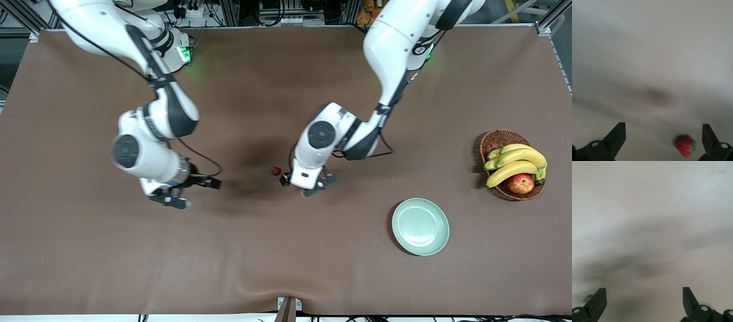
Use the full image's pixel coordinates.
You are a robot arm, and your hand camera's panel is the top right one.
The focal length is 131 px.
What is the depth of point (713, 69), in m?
0.218
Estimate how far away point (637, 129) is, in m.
0.222
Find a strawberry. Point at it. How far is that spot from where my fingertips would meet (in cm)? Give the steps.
Where the fingertips would meet: at (664, 131), depth ≈ 16.4 cm
Strawberry: at (685, 145), depth ≈ 22.1 cm
Ahead = object depth - fingertip depth = 22.1 - 16.4 = 5.7 cm
Right of the fingertips ≈ 3.3 cm
Down from the fingertips ≈ 4.7 cm
Distance = √(ahead² + right² + down²) = √(5.7² + 3.3² + 4.7²) = 8.1 cm
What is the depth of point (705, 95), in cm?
22.6
